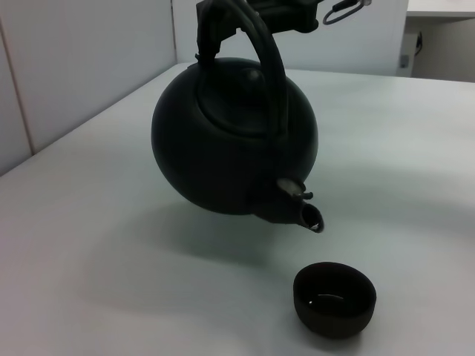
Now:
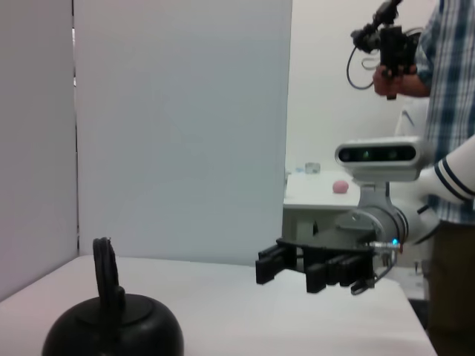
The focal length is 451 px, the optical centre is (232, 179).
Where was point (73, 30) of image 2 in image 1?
out of view
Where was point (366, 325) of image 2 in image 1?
out of view
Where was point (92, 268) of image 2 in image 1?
hidden
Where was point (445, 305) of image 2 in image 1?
out of view
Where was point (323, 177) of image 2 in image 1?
out of view
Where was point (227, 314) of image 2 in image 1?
[342, 121]
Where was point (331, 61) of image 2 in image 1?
out of view
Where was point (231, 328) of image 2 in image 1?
[349, 135]
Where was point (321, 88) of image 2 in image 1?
out of view
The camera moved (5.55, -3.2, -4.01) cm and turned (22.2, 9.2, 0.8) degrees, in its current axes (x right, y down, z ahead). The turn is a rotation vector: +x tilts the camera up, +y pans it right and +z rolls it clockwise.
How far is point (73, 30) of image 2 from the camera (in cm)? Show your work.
Same point in image 1: out of view, so can't triangulate
Depth ≈ 84.0 cm
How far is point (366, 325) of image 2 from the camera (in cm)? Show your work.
Same point in image 1: out of view, so can't triangulate
Depth ≈ 60.9 cm
